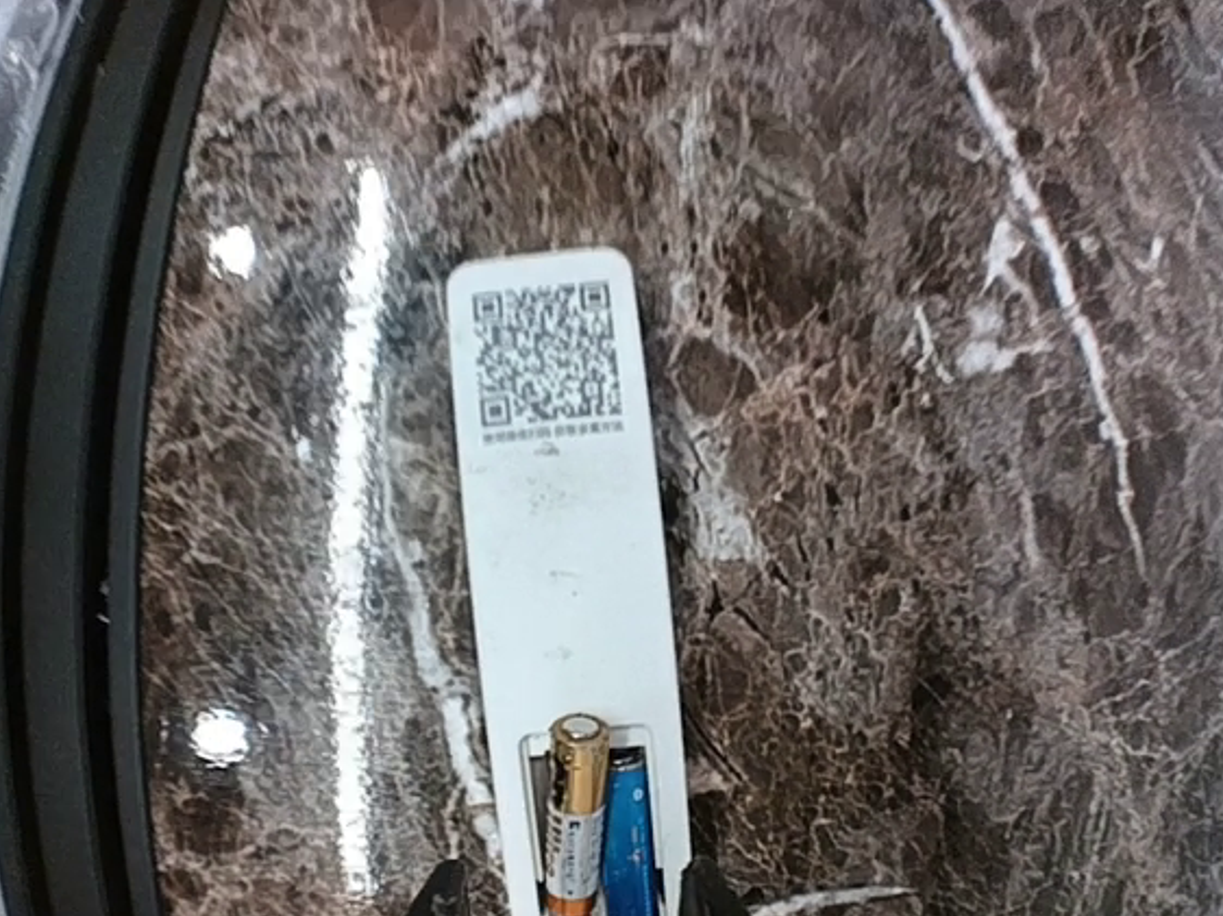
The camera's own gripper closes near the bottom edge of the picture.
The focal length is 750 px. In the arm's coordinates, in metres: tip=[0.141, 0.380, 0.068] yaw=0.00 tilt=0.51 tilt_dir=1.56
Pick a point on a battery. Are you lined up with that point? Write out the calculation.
Battery: pixel (579, 734)
Going straight down, the gripper lands at: (574, 822)
Offset right in the image ≈ 0.001 m
Offset up in the image ≈ 0.016 m
Image right, in the arm's axes = (cos(yaw), sin(yaw)) = (cos(0.00), sin(0.00)) = (1.000, 0.000)
Image up, in the arm's axes = (-sin(yaw), cos(yaw)) = (0.000, 1.000)
Move = offset right × image right + offset up × image up = 0.001 × (1.000, 0.000) + 0.016 × (0.000, 1.000) = (0.001, 0.016) m
Target = tip + move = (0.141, 0.380) + (0.001, 0.016) = (0.142, 0.396) m
Distance to move = √(0.001² + 0.016²) = 0.016 m
Lined up (within 0.02 m)? 0.016 < 0.02, so yes
